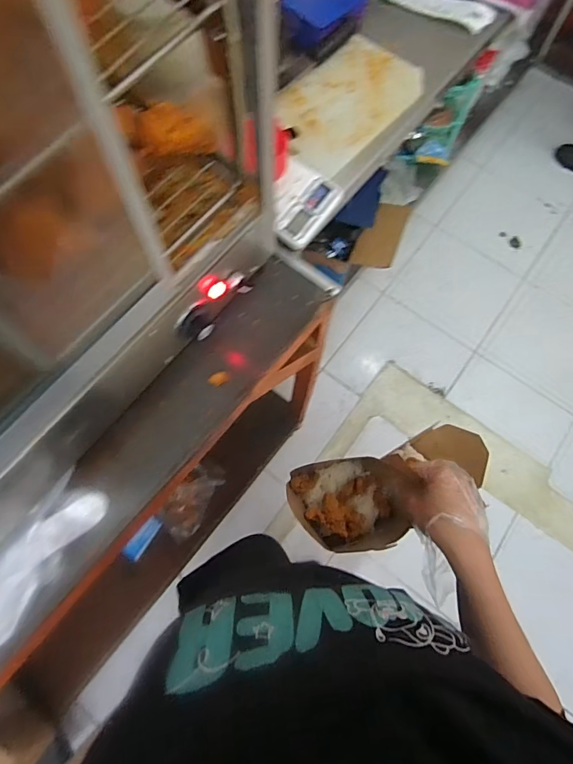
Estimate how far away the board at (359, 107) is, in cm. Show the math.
Endpoints: (296, 155), (402, 58)
Actual span ≈ 26.7 cm
Span in pixels = √((402 − 296)² + (155 − 58)²) = 144 px
Focal length ≈ 440 px
Depth = focal length × actual span ÷ span in pixels = 440 × 26.7 ÷ 144 = 81.6 cm
